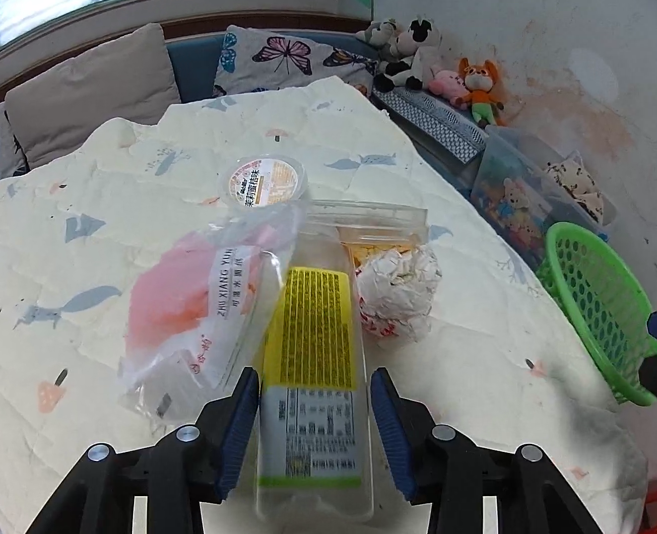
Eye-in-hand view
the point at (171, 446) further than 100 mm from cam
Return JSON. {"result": false}
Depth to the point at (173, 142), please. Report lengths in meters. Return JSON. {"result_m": 0.318}
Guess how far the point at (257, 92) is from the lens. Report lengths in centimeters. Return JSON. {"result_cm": 41.0}
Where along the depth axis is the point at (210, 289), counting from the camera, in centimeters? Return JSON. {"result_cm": 12.7}
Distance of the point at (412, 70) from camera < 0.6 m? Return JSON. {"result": false}
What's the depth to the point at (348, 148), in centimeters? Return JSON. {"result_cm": 34.7}
